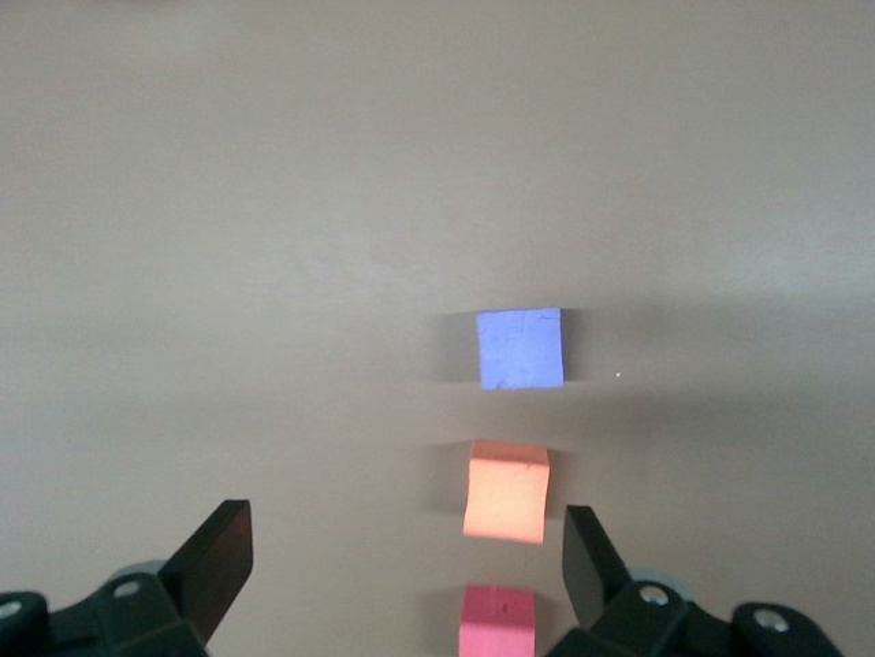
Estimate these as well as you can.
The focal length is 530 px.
(1) Shift the hand to face the pinkish-red block at (496,628): how much over and up or down?
Solution: Right 0.054 m; down 0.193 m
(2) how far from the small matte orange foam-like cube are the gripper tips right now
Solution: 0.257 m
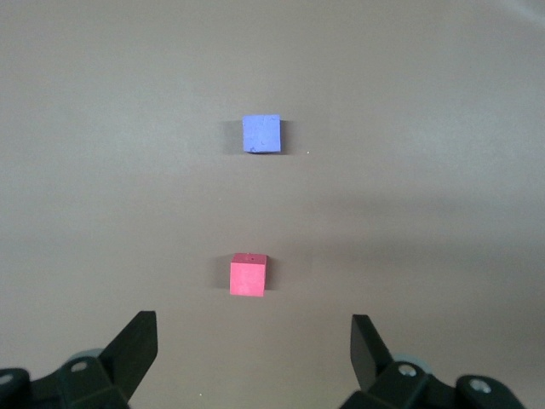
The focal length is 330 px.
(3) how far from the pinkish-red block are the gripper tips right now
Solution: 0.413 m
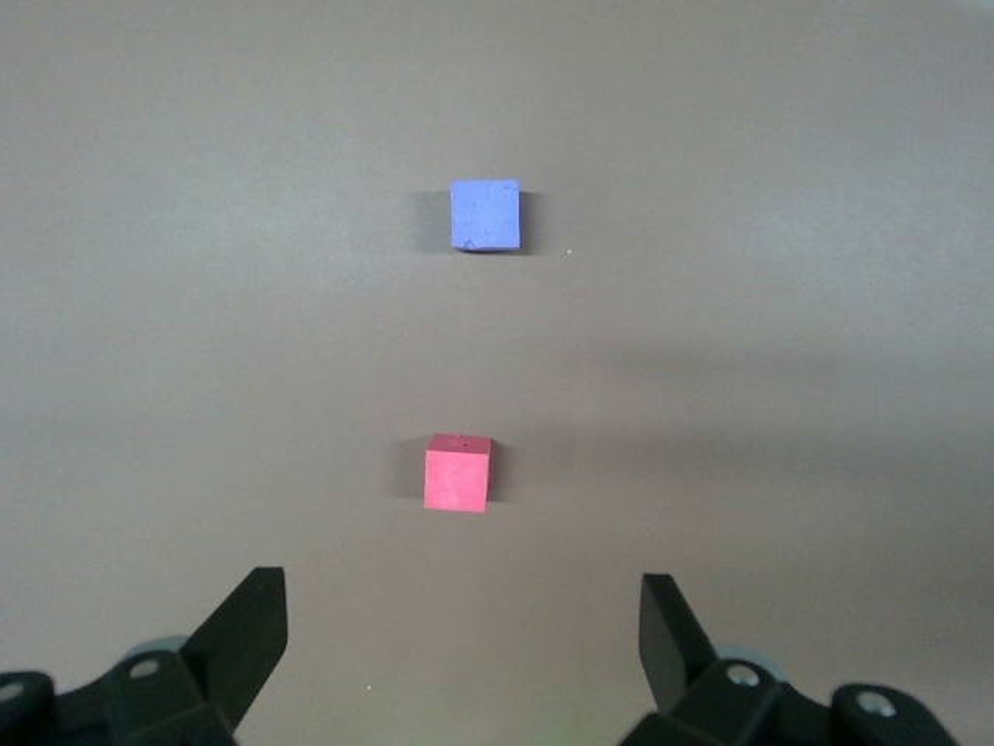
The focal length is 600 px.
(4) how far from the pinkish-red block are the gripper tips right now
Solution: 0.414 m
